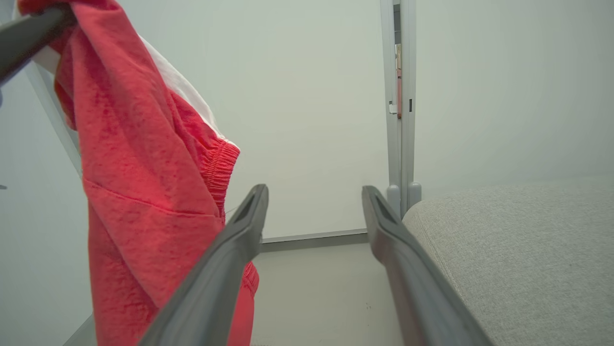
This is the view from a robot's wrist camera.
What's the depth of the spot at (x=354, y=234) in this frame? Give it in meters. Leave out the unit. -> 0.915
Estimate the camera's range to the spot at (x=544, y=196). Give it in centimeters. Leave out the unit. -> 37.5
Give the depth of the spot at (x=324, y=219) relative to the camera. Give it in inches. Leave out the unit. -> 32.4
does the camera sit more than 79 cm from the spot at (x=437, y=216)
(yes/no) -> No
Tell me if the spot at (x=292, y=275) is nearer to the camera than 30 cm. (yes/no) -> No
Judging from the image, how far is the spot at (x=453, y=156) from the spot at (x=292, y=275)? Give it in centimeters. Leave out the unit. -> 63.6
